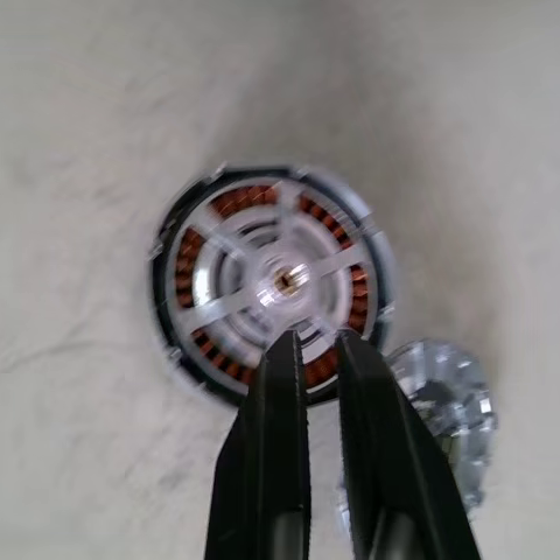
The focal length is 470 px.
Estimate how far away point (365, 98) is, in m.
0.22
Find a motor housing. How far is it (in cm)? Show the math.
Location: (272, 281)
Edge pixels: (151, 287), (392, 280)
Span in the image = sqrt((392 - 151)^2 + (287 - 280)^2) = 241 px
Actual span ≈ 8.5 cm
Depth = focal length * actual span / span in the image = 470 * 8.5 / 241 = 16.6 cm
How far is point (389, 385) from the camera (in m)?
0.08
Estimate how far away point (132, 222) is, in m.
0.16
